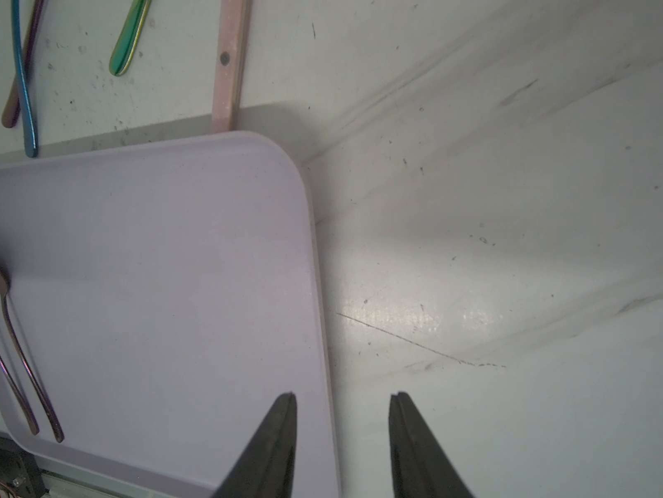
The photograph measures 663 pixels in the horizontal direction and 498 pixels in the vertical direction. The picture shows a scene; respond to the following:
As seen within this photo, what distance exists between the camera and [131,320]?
224 millimetres

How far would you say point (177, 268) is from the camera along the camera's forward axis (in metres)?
0.197

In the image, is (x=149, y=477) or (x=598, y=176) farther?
(x=149, y=477)

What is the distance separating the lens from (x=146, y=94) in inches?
7.09

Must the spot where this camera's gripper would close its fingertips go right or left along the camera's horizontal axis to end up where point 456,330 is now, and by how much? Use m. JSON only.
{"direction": "right", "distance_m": 0.064}

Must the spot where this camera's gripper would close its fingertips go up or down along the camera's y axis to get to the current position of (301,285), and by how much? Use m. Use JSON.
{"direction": "up", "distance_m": 0.030}

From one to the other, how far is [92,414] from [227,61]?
0.314 meters

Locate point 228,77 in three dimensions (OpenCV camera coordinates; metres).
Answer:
(-0.055, -0.086, 0.154)

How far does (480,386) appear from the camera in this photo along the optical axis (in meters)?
0.154

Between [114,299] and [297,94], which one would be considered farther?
[114,299]

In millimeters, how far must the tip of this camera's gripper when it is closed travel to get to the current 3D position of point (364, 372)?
84

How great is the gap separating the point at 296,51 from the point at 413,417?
6.33 inches

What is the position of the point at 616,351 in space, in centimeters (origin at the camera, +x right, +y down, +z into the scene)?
(14.1, 4.7, 12.9)

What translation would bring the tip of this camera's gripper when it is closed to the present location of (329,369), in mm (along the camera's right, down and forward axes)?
(-7, 20, 82)

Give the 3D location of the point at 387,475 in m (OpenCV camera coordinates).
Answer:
(0.039, 0.144, 0.188)

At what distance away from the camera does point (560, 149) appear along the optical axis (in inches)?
4.70

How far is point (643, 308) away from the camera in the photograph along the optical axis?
12.2 cm

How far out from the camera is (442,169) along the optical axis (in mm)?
136

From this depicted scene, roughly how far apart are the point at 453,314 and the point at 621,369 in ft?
0.270

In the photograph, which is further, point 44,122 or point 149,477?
point 149,477

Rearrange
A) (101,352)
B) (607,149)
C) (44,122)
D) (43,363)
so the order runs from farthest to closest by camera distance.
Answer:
(43,363), (101,352), (44,122), (607,149)

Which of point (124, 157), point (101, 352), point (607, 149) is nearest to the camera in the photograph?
point (607, 149)

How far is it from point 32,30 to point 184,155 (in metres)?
0.139

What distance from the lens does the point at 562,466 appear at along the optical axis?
150 millimetres

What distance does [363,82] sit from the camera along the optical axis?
13.9 cm

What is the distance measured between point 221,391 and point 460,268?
0.613ft

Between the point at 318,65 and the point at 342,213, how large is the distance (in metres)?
0.072
